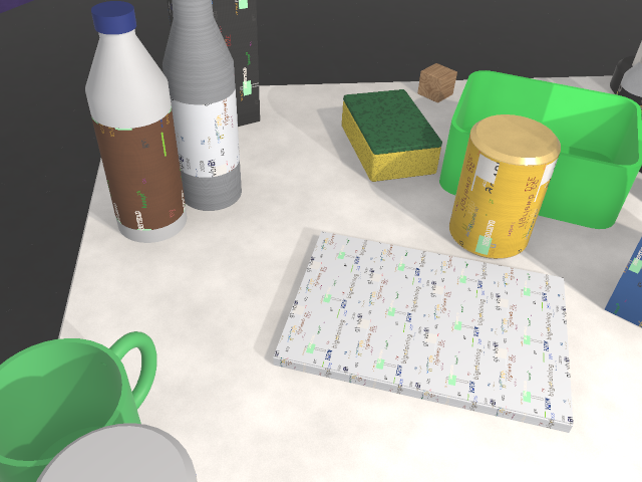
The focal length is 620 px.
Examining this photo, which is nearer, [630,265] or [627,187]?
[630,265]

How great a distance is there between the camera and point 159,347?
47.1 centimetres

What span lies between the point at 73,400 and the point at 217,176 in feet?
0.814

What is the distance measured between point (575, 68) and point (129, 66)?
2.386 meters

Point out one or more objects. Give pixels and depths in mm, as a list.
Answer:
- can (503,185): 502 mm
- sponge (390,135): 633 mm
- book (433,329): 482 mm
- cube (436,82): 753 mm

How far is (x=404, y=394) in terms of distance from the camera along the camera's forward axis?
447mm

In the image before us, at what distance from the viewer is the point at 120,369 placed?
34.4 cm

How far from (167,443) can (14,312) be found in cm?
129.9

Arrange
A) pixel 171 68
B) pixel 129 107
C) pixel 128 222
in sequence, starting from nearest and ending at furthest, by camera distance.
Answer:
pixel 129 107
pixel 171 68
pixel 128 222

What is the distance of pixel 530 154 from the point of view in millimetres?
490

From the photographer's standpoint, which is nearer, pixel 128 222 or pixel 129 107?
pixel 129 107

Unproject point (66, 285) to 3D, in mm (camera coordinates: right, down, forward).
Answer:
(-616, 108, 1494)

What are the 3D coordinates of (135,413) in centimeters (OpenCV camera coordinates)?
(-10.6, 9.9, 35.4)

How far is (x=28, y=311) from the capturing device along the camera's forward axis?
1.428 m

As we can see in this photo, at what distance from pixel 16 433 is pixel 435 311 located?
0.308 metres

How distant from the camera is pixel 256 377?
0.455 metres

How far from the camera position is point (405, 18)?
9.129ft

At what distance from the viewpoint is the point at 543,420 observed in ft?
1.403
